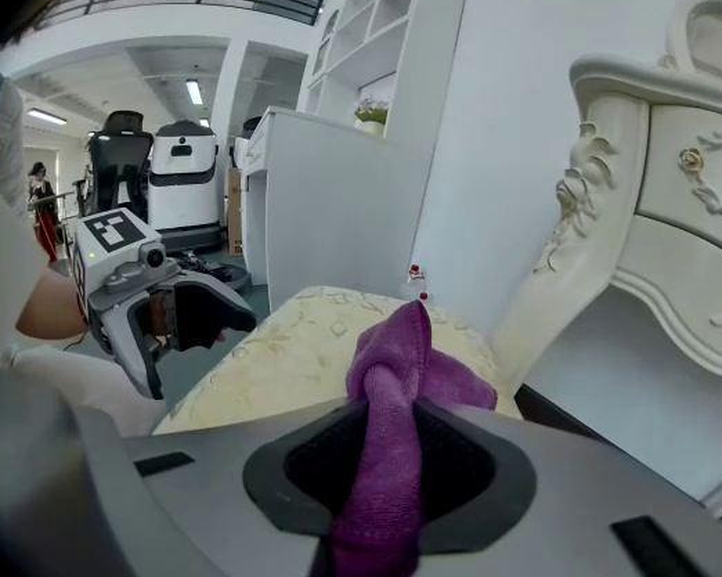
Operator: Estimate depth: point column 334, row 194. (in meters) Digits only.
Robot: 0.616
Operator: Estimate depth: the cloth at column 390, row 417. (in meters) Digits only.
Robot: 0.090
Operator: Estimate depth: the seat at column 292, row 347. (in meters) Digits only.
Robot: 0.166
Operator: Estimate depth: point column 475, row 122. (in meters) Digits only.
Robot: 0.561
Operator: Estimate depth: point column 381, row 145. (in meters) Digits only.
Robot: 0.616
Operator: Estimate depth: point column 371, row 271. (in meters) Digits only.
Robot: 0.829
